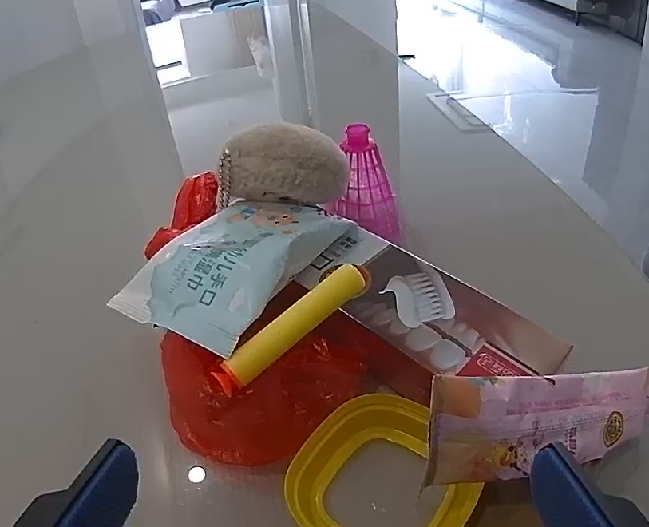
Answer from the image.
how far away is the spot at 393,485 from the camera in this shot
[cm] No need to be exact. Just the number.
19

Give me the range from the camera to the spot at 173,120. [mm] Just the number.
521

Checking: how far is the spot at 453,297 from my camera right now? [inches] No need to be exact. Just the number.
9

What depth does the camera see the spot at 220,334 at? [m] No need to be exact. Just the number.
0.19

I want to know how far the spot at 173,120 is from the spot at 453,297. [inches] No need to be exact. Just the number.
16

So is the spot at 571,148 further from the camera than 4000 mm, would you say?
nope

